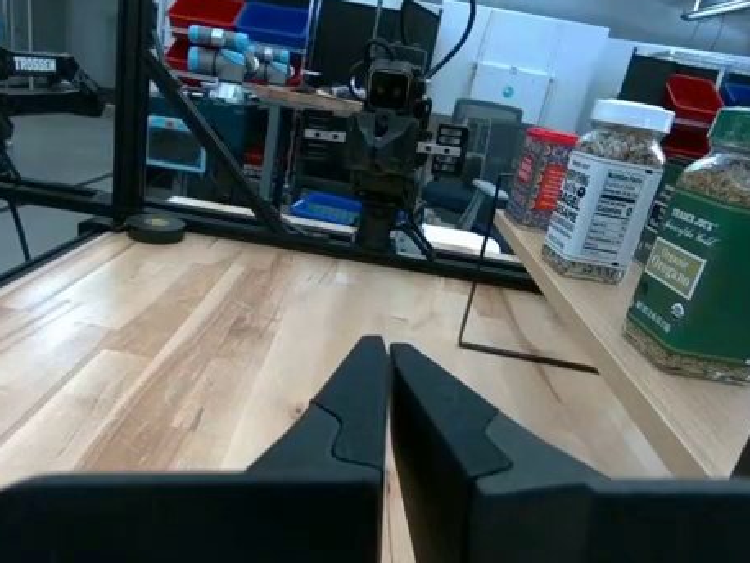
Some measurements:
Input: Suppose the red lid at (544, 135) gets bumped leftward in the photo. Does that move it toward the centre?
Output: yes
Input: If the image were cropped to keep only x < width / 2, would the red lid at (544, 135) be cut out?
Output: yes
